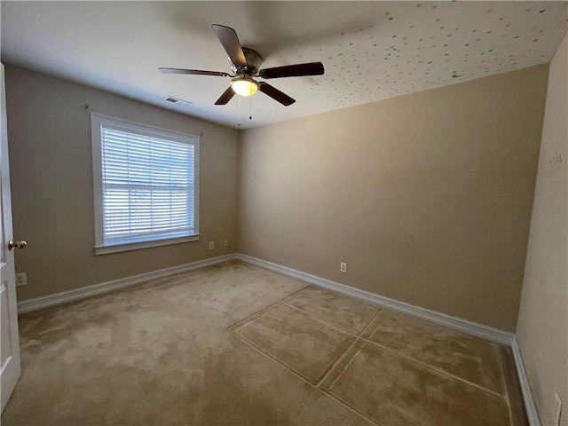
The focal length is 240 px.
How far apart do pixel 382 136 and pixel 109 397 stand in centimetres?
320

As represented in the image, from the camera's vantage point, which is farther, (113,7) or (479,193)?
(479,193)

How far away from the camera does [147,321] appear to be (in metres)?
2.27

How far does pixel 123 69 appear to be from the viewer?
2.16 m

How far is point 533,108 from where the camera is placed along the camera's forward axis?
1.90 m

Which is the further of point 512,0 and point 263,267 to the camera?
point 263,267

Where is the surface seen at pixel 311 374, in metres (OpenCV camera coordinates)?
(0.20, 1.15, 1.68)

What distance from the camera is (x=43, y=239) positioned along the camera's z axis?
2.44 metres

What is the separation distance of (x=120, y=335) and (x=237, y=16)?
260cm

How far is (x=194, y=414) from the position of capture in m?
1.36

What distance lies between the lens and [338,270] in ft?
10.2

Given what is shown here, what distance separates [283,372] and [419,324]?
4.99 feet

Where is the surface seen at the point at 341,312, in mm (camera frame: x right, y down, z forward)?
(619, 1080, 2559)

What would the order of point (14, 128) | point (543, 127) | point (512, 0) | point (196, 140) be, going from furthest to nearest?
point (196, 140)
point (14, 128)
point (543, 127)
point (512, 0)

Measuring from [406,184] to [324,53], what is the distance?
1.54 m

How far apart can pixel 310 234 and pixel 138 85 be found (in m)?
2.68

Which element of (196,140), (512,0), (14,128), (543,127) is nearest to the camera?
(512,0)

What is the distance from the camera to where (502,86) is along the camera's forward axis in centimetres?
200

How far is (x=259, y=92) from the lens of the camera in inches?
100

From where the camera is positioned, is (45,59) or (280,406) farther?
(45,59)

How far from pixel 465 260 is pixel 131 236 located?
3827 mm

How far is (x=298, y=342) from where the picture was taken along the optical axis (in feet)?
6.66

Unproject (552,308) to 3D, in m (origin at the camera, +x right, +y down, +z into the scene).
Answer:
(1.50, 0.53, 1.33)
